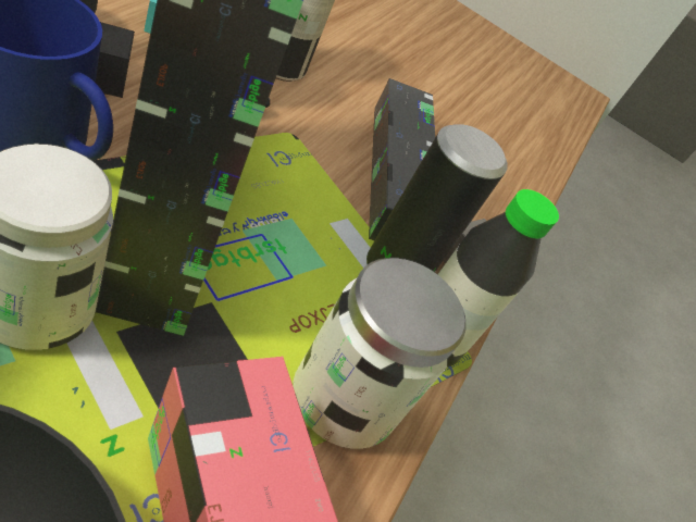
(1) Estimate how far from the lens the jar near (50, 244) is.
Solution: The depth is 340 mm.
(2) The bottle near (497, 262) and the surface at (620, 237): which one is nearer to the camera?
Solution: That's the bottle near (497, 262).
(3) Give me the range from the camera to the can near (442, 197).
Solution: Maybe 473 mm.
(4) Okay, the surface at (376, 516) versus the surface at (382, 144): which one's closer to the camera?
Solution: The surface at (376, 516) is in front.
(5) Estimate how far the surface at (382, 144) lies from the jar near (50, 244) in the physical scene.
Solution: Around 352 mm.
